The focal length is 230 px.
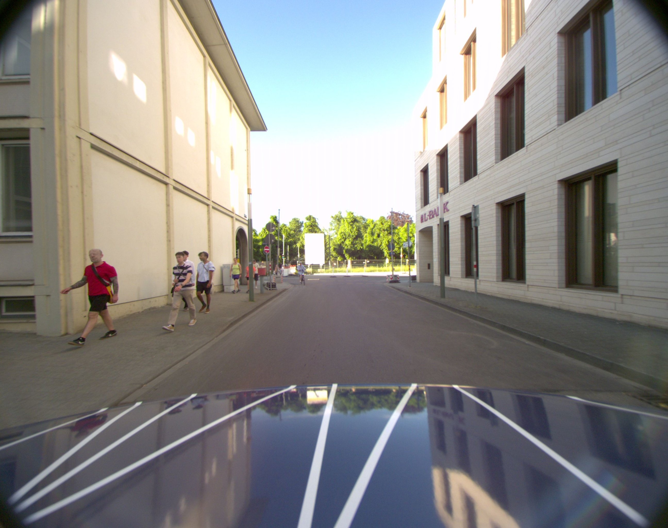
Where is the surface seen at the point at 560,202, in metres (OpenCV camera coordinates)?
(6.24, -1.78, 6.51)

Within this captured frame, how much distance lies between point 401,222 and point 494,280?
200ft

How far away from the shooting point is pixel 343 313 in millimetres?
8015

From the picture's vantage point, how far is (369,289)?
14989 millimetres

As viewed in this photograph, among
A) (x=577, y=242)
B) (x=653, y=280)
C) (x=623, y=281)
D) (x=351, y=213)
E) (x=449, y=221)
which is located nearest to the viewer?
(x=653, y=280)

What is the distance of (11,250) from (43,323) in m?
1.68

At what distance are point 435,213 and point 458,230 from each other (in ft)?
9.44

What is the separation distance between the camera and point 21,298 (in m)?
4.61

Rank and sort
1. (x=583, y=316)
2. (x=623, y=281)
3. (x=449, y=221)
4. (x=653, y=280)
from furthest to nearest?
(x=449, y=221) > (x=583, y=316) > (x=623, y=281) > (x=653, y=280)

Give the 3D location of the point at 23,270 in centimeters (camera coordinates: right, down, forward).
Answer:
(-641, 8, 483)

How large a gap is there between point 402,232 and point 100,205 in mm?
50287

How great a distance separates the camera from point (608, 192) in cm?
581

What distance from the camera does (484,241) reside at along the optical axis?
31.5 ft

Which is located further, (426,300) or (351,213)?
(351,213)

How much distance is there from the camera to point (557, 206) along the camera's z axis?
6.54 metres

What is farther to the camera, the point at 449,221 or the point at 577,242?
the point at 449,221

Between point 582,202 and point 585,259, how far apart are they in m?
1.55

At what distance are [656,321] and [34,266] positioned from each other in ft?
40.2

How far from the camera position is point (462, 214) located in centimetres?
1115

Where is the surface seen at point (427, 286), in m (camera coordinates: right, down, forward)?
(6.22, 1.30, 15.76)

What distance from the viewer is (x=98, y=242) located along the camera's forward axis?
18.2ft

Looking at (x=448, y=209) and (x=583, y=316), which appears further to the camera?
(x=448, y=209)

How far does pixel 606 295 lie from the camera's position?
5.72 meters
